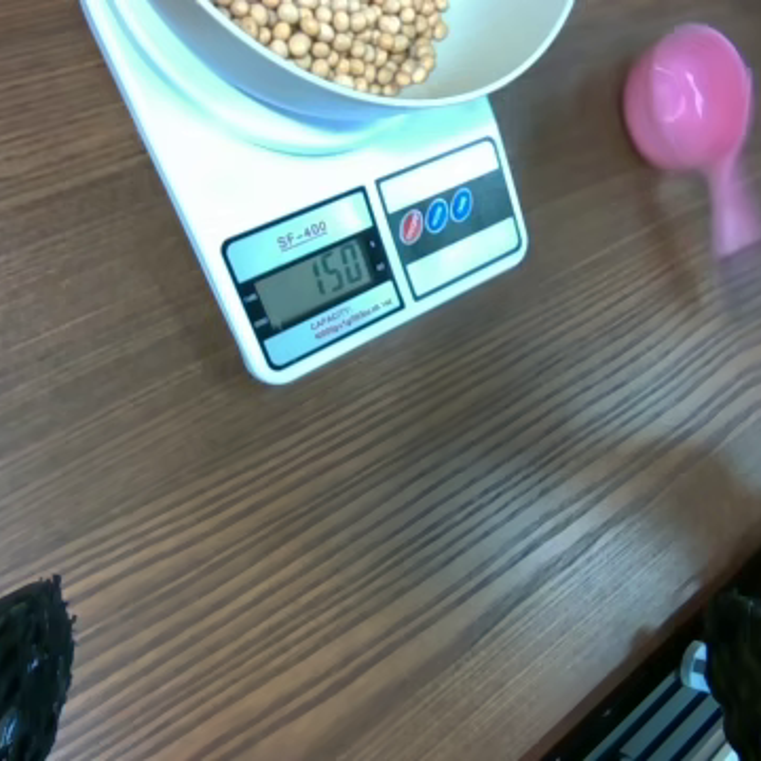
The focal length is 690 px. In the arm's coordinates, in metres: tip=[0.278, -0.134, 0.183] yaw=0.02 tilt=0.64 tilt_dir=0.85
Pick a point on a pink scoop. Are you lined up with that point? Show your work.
Pink scoop: pixel (688, 87)
Going straight down, the gripper lands at: (179, 466)
Error right in the picture ≈ 0.261 m
Error up in the picture ≈ 0.195 m
Picture right, in the arm's axes = (cos(yaw), sin(yaw)) = (cos(0.02), sin(0.02)) = (1.000, 0.020)
Picture up, in the arm's axes = (-sin(yaw), cos(yaw)) = (-0.020, 1.000)
Move = error right × picture right + error up × picture up = 0.261 × (1.000, 0.020) + 0.195 × (-0.020, 1.000) = (0.257, 0.200) m
Target = tip + move = (0.278, -0.134) + (0.257, 0.200) = (0.535, 0.066) m
Length of the move = √(0.257² + 0.200²) = 0.326 m
Lined up (within 0.02 m)? 0.326 ≥ 0.02, so no
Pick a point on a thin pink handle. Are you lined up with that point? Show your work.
Thin pink handle: pixel (738, 223)
Going straight down, the gripper lands at: (179, 466)
Error right in the picture ≈ 0.342 m
Error up in the picture ≈ 0.136 m
Picture right, in the arm's axes = (cos(yaw), sin(yaw)) = (cos(0.02), sin(0.02)) = (1.000, 0.020)
Picture up, in the arm's axes = (-sin(yaw), cos(yaw)) = (-0.020, 1.000)
Move = error right × picture right + error up × picture up = 0.342 × (1.000, 0.020) + 0.136 × (-0.020, 1.000) = (0.339, 0.143) m
Target = tip + move = (0.278, -0.134) + (0.339, 0.143) = (0.617, 0.009) m
Length of the move = √(0.339² + 0.143²) = 0.368 m
Lined up (within 0.02 m)? 0.368 ≥ 0.02, so no
